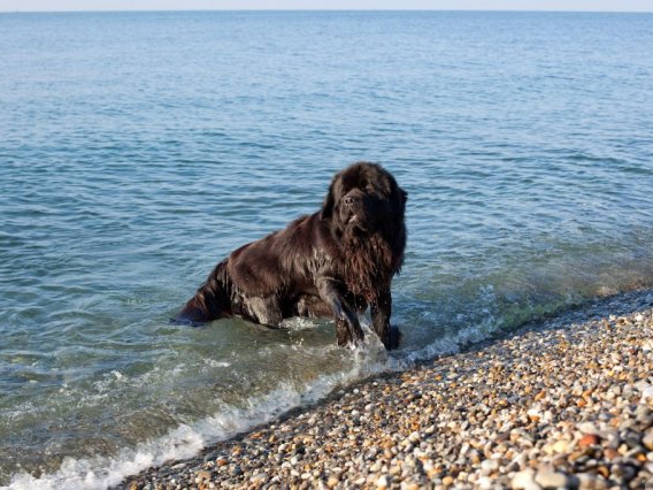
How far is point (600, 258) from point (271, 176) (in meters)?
7.74

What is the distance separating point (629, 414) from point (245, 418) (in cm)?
331

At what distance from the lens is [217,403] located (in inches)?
269

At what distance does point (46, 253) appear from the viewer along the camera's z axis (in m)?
11.2

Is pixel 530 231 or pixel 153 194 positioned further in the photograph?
pixel 153 194

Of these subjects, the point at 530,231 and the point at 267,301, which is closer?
the point at 267,301

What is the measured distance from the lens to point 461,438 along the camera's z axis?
506 cm

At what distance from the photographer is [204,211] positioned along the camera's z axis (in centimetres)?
1366

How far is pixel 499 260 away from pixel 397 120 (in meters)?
13.9

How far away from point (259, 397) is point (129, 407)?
111 centimetres

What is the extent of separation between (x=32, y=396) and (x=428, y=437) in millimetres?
3695

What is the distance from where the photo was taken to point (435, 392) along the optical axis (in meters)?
6.38

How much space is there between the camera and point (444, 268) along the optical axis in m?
10.4

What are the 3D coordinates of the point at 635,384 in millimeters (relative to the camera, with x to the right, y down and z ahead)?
(2008, 909, 5064)

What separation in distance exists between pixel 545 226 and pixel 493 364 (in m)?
5.94

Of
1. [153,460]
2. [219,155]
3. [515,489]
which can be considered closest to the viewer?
[515,489]

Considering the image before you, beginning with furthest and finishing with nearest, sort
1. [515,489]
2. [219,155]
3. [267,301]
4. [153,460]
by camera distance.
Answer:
1. [219,155]
2. [267,301]
3. [153,460]
4. [515,489]

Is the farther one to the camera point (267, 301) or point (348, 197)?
point (267, 301)

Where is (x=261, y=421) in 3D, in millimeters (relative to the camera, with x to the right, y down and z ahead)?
(-543, 1476, 6570)

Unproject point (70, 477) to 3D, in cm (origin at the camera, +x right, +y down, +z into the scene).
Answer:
(-186, 169, 574)

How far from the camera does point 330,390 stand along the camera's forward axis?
704 cm

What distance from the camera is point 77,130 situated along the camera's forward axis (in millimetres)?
21005

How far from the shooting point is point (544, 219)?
42.0ft
